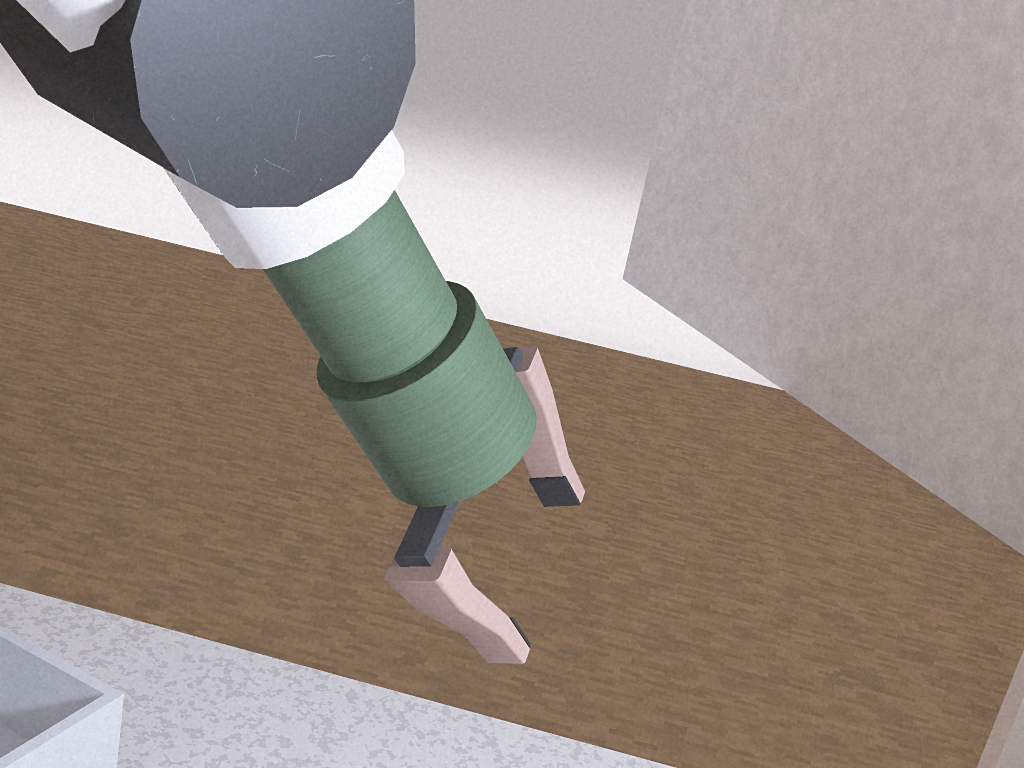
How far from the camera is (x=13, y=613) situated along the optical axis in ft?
3.308

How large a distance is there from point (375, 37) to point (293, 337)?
4.165 meters

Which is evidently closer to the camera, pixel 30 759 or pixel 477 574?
pixel 30 759

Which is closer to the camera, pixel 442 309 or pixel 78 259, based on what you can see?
pixel 442 309

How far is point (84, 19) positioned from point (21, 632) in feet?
2.568

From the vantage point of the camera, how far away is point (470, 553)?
3.215 meters

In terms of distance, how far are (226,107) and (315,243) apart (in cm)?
6.0

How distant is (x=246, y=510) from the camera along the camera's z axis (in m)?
3.197

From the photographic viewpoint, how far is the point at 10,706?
0.869 metres

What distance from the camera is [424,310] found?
0.422 m

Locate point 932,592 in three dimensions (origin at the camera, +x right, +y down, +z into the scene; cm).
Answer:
(121.1, 60.0, 352.9)

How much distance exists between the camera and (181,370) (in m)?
3.973

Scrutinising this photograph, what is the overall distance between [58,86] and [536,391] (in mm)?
229

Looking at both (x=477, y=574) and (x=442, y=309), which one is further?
(x=477, y=574)

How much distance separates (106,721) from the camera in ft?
2.679

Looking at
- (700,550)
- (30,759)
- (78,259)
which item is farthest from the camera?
(78,259)

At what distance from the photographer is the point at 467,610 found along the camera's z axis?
0.456 metres

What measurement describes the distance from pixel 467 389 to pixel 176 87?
0.507ft

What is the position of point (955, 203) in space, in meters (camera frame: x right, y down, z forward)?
(1.513, -0.616, 4.183)

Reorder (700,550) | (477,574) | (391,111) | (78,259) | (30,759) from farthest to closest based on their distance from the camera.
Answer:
(78,259), (700,550), (477,574), (30,759), (391,111)

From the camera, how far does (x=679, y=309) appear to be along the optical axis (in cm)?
566.8

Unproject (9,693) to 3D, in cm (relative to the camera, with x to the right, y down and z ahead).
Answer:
(-35.5, 21.9, 86.6)

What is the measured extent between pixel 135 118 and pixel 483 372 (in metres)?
0.159
